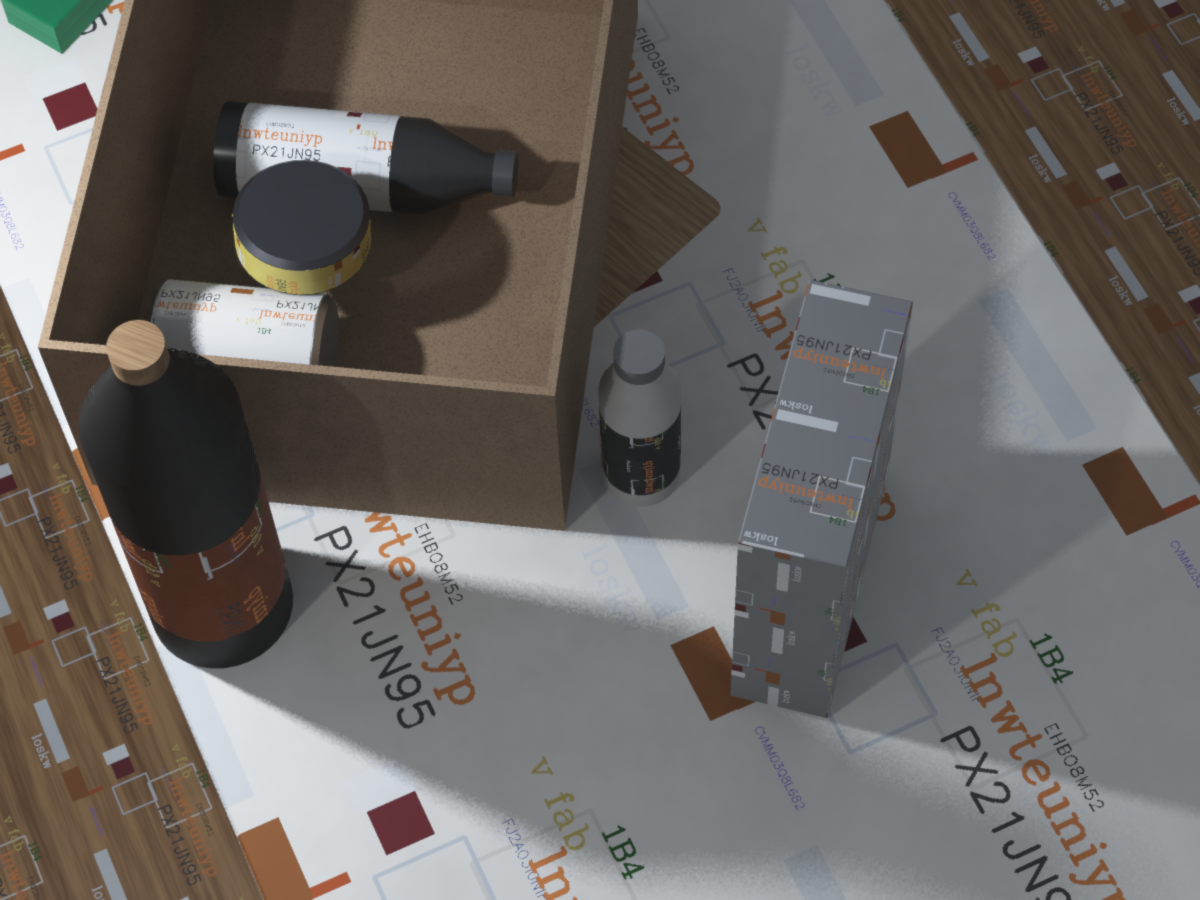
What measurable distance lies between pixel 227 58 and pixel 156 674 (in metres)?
0.86

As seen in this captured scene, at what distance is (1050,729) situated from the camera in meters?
1.64

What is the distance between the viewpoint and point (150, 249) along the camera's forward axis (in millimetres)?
1806

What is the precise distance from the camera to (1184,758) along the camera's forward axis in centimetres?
163.2

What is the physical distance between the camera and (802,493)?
148.9 cm

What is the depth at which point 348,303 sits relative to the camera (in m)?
1.79

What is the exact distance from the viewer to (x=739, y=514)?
171.6 cm

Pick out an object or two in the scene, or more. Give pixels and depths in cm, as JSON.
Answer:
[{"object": "can", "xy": [302, 227], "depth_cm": 170.5}, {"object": "bottle", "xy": [362, 149], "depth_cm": 177.6}]

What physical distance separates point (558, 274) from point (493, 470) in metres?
0.20

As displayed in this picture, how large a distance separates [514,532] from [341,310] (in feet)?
0.65

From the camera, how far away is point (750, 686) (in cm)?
163.8

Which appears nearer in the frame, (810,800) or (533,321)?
(810,800)

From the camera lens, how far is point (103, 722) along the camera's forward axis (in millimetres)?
2568

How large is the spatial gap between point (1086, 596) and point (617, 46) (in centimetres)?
45.5

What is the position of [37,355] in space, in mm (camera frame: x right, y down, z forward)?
(-363, -61, 1782)

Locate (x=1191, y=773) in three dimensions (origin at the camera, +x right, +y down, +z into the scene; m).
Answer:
(0.349, 0.191, 1.628)

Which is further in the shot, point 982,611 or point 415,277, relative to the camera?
point 415,277

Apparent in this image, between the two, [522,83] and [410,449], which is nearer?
[410,449]
